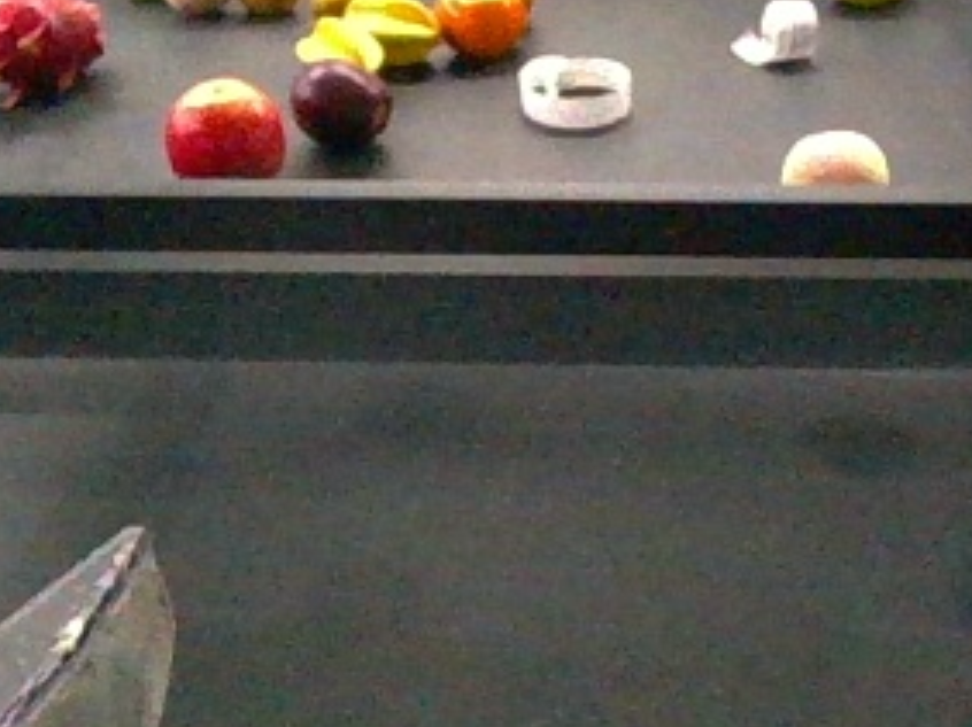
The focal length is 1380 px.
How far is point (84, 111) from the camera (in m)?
1.218
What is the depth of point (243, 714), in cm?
64.8
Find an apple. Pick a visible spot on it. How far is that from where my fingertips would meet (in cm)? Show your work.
Where the fingertips would meet: at (695, 562), depth ~ 10.0 cm
Apple: at (222, 125), depth ~ 104.9 cm
Ahead = object depth - fingertip depth = 104.9 - 10.0 = 94.9 cm
Right of the fingertips ~ -28.7 cm
Down from the fingertips ~ -12.1 cm
Distance = sqrt(ahead**2 + right**2 + down**2) = sqrt(94.9**2 + (-28.7)**2 + (-12.1)**2) = 99.9 cm
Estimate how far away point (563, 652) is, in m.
0.680
